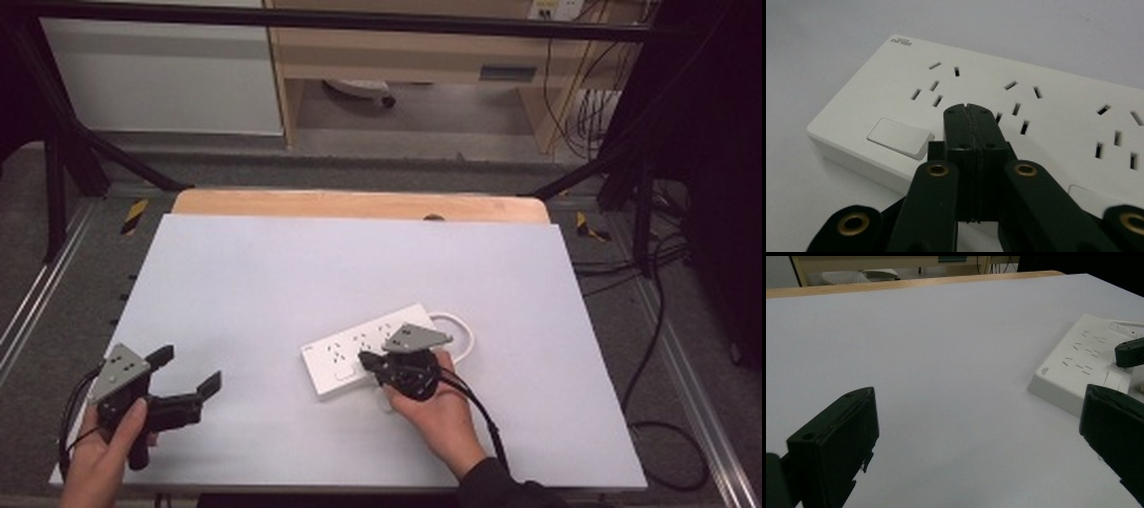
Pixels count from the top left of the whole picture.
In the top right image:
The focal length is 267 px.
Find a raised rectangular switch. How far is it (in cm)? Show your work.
Position in the image: (895, 136)
Edge pixels: (895, 150), (905, 125)
Size in pixels = √((905 − 895)² + (150 − 125)²) = 27 px
Actual size ≈ 1.3 cm
Distance from the camera = focal length × actual size ÷ size in pixels = 267 × 1.3 ÷ 27 = 12.9 cm
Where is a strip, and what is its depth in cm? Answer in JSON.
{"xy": [1025, 104], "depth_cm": 12.8}
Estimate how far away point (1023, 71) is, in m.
0.14
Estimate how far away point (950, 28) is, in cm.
21.6
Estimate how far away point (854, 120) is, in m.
0.13
